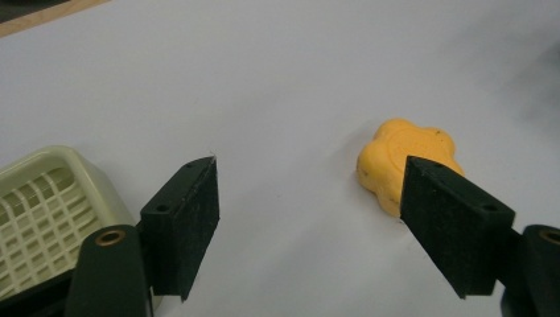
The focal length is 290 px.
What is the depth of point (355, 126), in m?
0.230
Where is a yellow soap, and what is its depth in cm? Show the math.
Pixel: (402, 140)
Edges: (365, 186), (447, 133)
Span in the image = sqrt((447 - 365)^2 + (186 - 133)^2) = 98 px
Physical span ≈ 6.3 cm
Distance from the camera = focal length * physical span / span in the image = 290 * 6.3 / 98 = 18.6 cm
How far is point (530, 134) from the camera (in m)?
0.224
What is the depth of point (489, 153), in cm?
21.5
